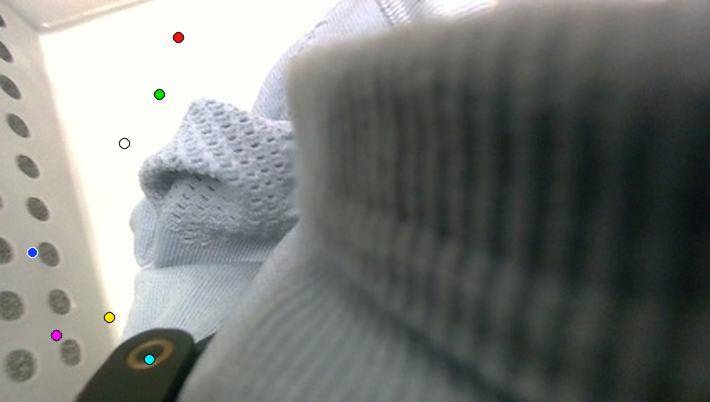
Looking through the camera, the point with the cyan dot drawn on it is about 6.6 centimetres away.
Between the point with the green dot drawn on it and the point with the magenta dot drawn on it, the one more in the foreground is the point with the magenta dot drawn on it.
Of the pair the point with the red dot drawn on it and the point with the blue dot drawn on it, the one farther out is the point with the red dot drawn on it.
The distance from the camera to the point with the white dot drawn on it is 14.0 centimetres.
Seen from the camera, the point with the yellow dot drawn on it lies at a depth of 11.6 centimetres.
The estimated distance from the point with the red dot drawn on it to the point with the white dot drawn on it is 5.1 centimetres.
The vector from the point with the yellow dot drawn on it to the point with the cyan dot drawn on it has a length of 6.5 centimetres.
